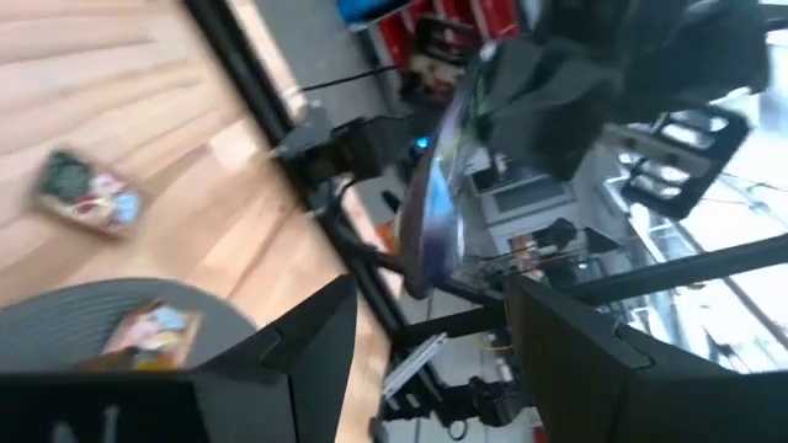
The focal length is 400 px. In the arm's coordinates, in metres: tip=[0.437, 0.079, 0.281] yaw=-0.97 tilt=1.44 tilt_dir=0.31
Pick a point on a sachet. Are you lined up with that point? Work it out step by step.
Sachet: pixel (430, 211)
Where the gripper would land if it went straight down: left of the image
Error right in the image ≈ -0.006 m (measured parallel to the ground, though from here the point appears right of the landing spot)
Error up in the image ≈ 0.028 m
Image right, in the arm's axes = (cos(yaw), sin(yaw)) = (cos(-0.97), sin(-0.97)) = (0.565, -0.825)
Image up, in the arm's axes = (-sin(yaw), cos(yaw)) = (0.825, 0.565)
Move = error right × image right + error up × image up = -0.006 × (0.565, -0.825) + 0.028 × (0.825, 0.565) = (0.020, 0.021) m
Target = tip + move = (0.437, 0.079) + (0.020, 0.021) = (0.457, 0.100) m
Distance to move = √(0.020² + 0.021²) = 0.029 m
Lined up (within 0.02 m)? 0.029 ≥ 0.02, so no
